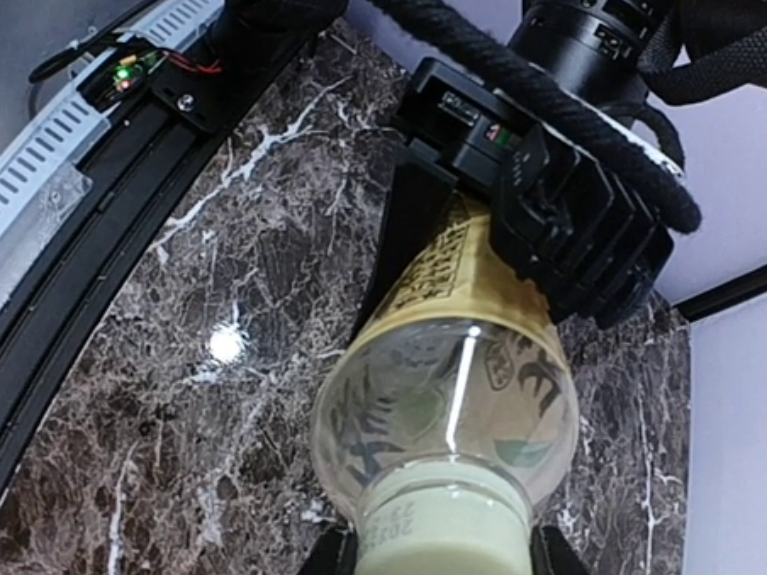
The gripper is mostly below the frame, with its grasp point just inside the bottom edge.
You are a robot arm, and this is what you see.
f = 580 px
I need the distance between the fingertips and the bottle at (445,421). Give it in cm. Just the number.
2.4

